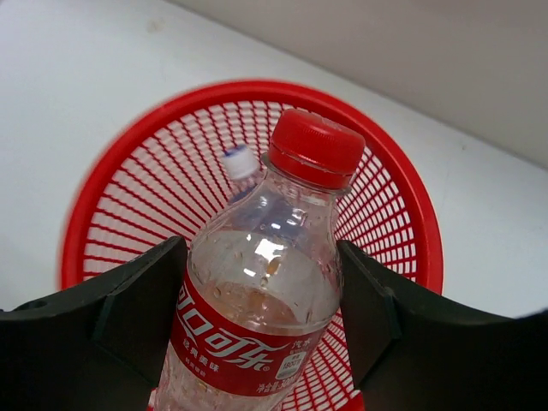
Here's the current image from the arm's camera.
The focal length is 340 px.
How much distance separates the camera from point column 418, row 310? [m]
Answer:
0.073
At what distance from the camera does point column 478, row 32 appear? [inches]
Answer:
14.4
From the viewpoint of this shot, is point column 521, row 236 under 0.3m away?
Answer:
No.
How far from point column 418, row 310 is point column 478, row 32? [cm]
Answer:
41.3
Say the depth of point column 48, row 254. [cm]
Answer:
45.1
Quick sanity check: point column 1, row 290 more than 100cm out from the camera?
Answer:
No.
